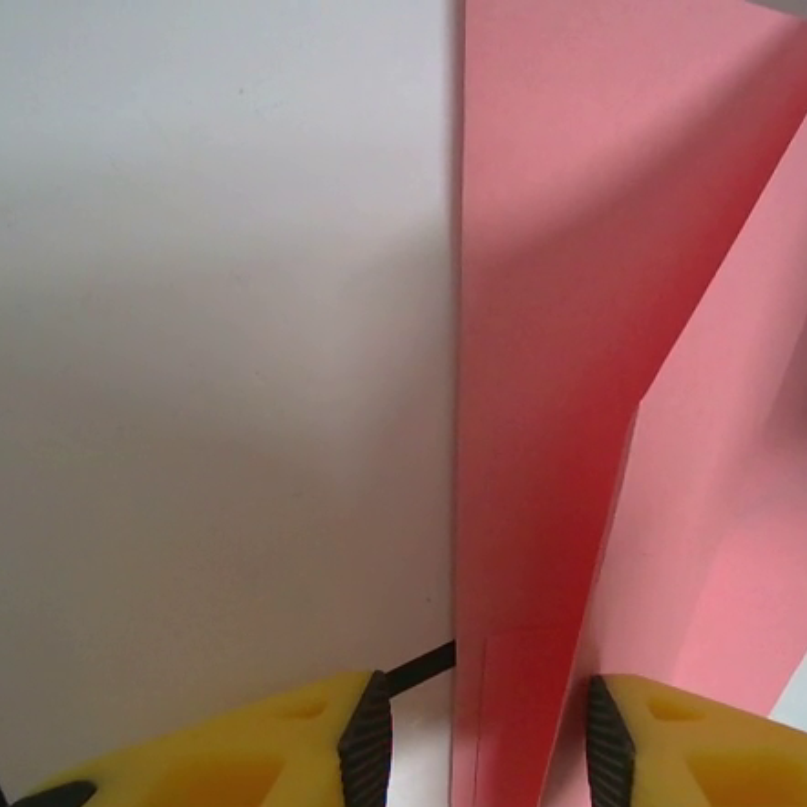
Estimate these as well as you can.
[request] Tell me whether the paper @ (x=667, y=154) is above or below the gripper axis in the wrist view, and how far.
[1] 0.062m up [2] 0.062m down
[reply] [1]
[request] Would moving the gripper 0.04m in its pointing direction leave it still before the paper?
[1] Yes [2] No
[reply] [1]
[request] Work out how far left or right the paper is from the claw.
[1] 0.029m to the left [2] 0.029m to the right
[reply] [2]
